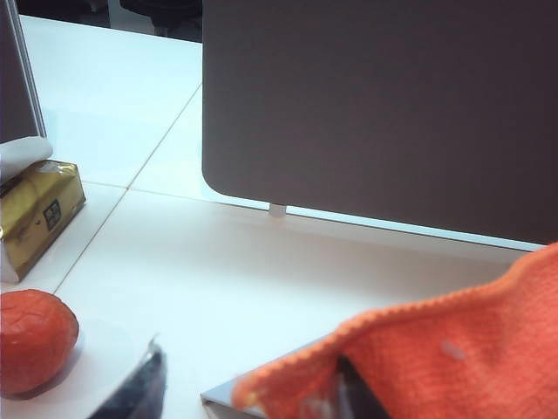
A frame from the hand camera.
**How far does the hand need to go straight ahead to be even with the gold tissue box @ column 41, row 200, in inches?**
11.4 in

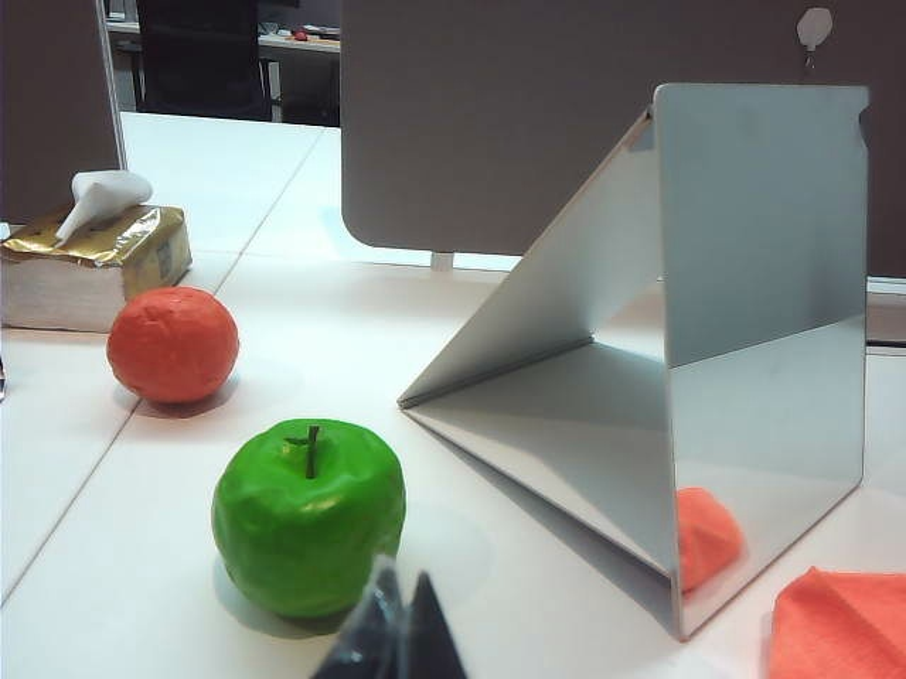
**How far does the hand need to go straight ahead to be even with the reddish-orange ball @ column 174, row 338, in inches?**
10.2 in

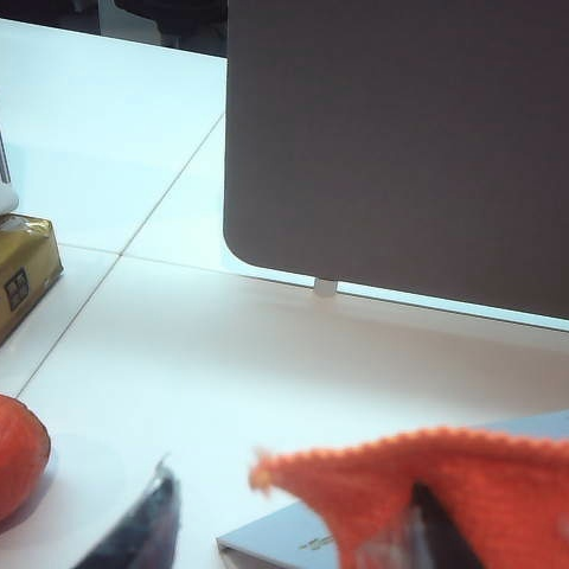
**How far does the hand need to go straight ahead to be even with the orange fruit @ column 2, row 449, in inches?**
5.3 in

